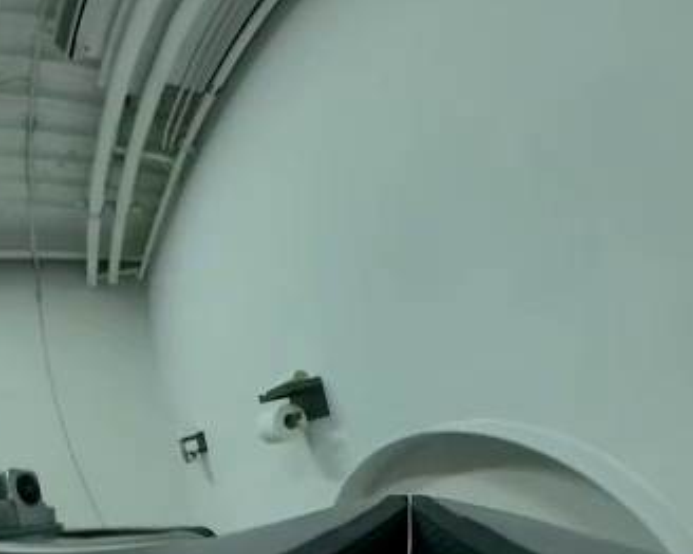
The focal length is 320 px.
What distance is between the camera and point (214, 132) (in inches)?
59.41

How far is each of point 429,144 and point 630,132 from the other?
32.4cm

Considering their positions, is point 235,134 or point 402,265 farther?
point 235,134

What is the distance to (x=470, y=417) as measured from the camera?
17.34 inches

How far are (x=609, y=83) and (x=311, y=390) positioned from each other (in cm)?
80.1

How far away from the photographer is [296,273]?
83.4 centimetres

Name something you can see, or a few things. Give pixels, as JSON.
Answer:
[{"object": "lid", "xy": [525, 459]}]

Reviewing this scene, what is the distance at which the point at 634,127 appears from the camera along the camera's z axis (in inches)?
11.90

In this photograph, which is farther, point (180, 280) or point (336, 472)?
point (180, 280)

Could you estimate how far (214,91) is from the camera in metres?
1.389

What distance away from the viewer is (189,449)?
1.411 metres

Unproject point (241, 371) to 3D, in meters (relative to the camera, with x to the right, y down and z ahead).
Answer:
(-0.369, 0.313, 1.074)

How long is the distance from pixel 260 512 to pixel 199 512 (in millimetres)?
1141

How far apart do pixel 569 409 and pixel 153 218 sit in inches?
114.66

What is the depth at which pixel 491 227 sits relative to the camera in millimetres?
450

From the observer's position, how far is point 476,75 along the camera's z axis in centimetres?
49.2

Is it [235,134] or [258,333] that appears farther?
[235,134]

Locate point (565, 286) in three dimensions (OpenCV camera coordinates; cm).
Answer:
(28.3, 0.3, 35.8)
